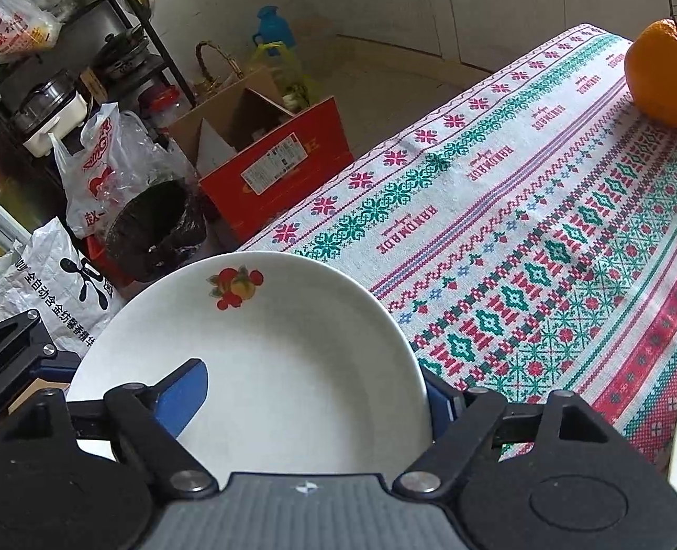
viewer distance to the spot at x=177, y=503 (inches) ... 2
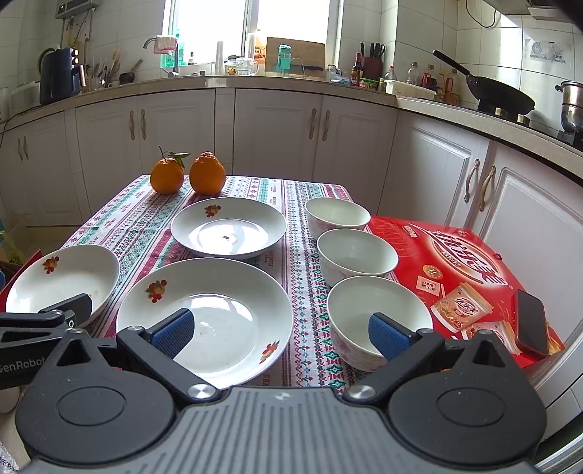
viewer distance to the spot at x=309, y=101 (inches) ... 42
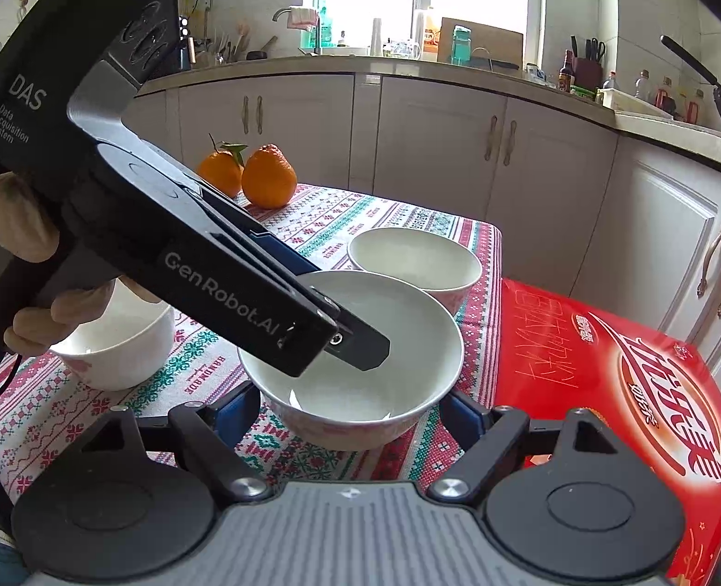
viewer distance to the spot at x=577, y=363 (inches) ... 11
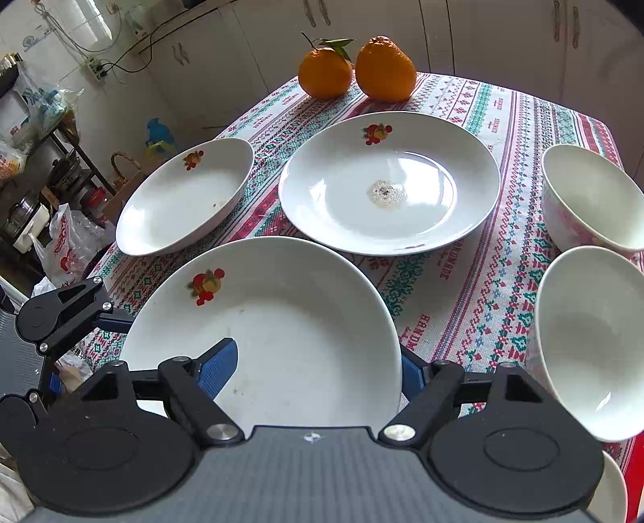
viewer distance to the spot at x=119, y=233 (inches) ... 11
